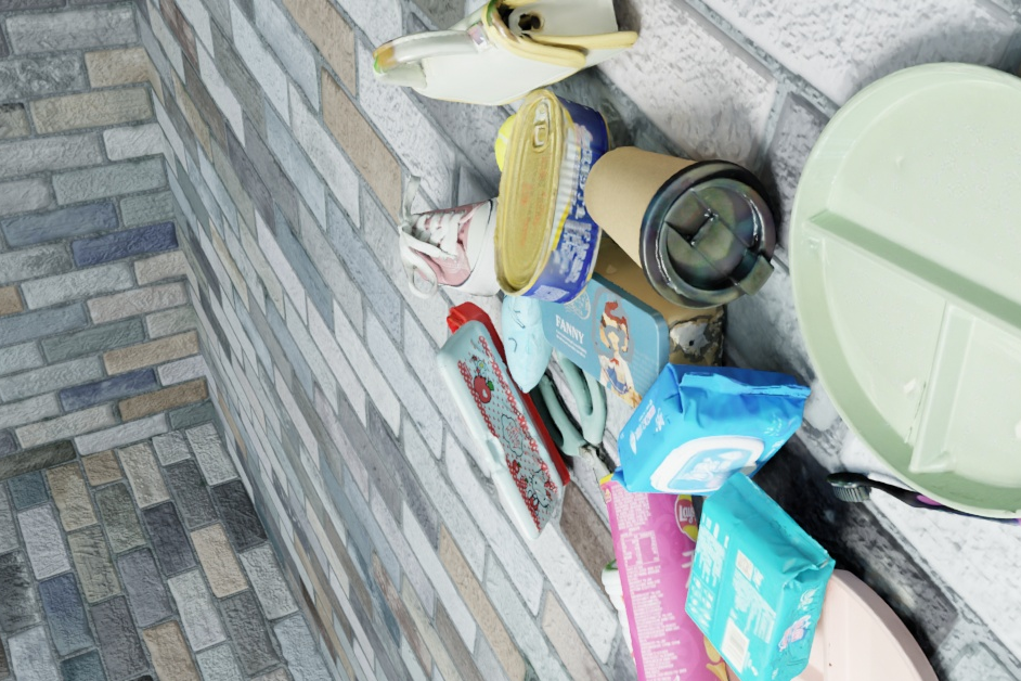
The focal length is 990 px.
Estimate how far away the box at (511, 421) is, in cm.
92.2
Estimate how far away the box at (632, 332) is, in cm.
75.6
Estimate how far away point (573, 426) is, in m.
0.93
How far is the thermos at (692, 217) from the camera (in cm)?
64.5
